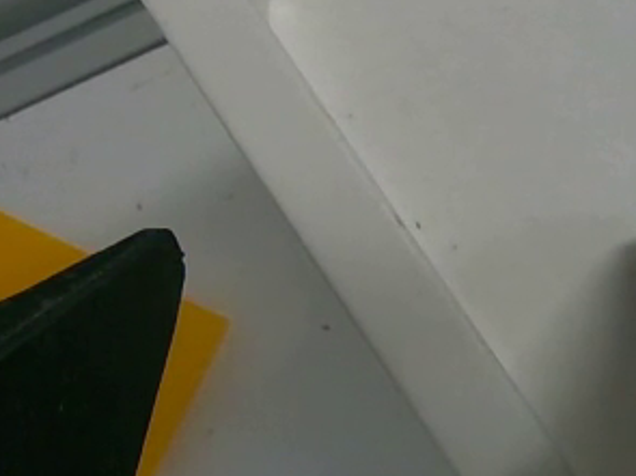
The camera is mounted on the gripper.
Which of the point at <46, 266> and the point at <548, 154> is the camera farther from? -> the point at <46, 266>
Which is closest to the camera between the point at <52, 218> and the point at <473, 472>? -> the point at <473, 472>
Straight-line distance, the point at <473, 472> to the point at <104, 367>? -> approx. 0.056 metres
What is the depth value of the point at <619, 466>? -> approx. 0.139 metres
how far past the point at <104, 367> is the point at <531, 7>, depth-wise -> approx. 0.025 metres
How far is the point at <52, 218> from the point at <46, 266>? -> approx. 0.023 metres
